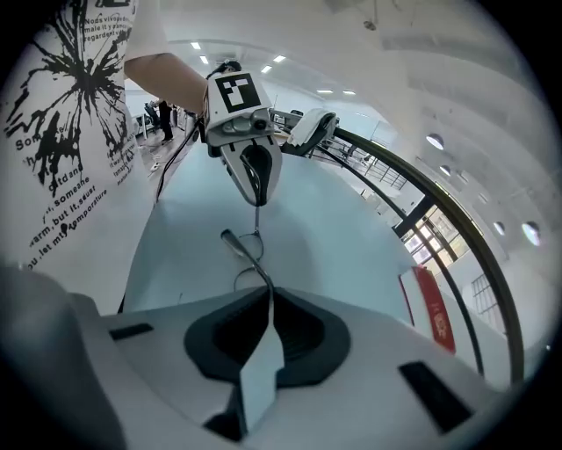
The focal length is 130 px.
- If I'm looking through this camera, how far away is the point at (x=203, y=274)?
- 18.5 cm
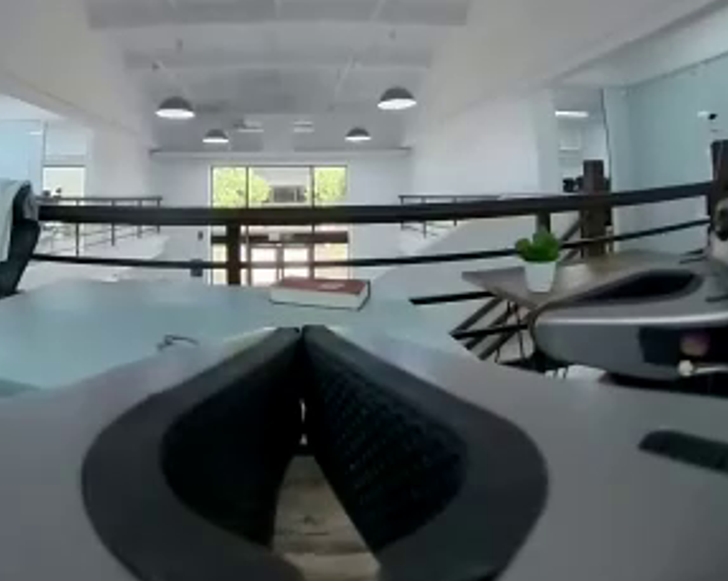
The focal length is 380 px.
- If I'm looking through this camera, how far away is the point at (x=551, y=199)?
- 179.5 cm
